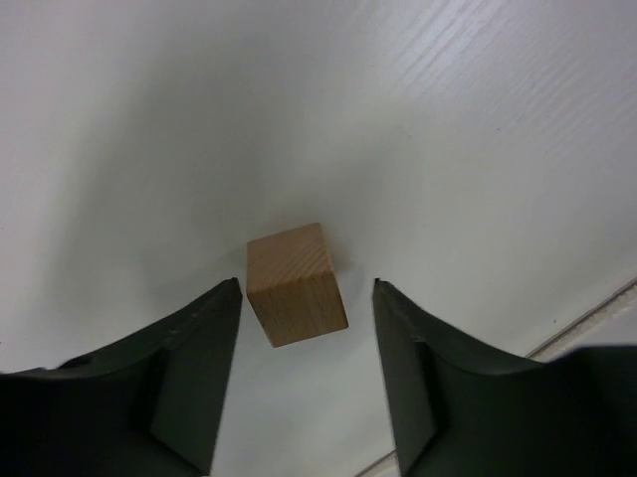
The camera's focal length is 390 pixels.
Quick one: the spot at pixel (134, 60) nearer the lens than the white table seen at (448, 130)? yep
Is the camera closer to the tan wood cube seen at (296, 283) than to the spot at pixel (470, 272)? yep
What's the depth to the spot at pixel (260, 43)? It's about 11.1 centimeters away.
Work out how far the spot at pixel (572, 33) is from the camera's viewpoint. Its depth is about 12.1 centimeters.
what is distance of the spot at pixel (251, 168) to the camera 13.3 centimeters or so.
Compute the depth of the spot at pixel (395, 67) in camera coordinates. Roughly 12.0 centimeters.
